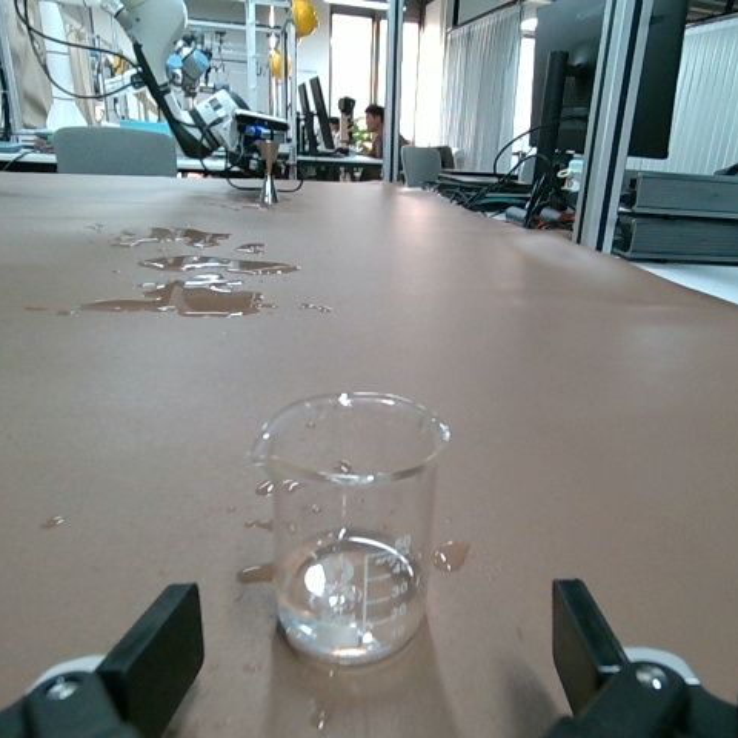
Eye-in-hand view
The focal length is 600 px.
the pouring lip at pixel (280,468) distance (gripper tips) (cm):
4.6
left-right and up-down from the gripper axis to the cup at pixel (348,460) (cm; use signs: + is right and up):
(-1.3, +2.3)
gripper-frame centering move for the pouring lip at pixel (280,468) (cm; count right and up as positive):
(-3.0, +2.9)
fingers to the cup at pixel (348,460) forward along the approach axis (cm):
5.0
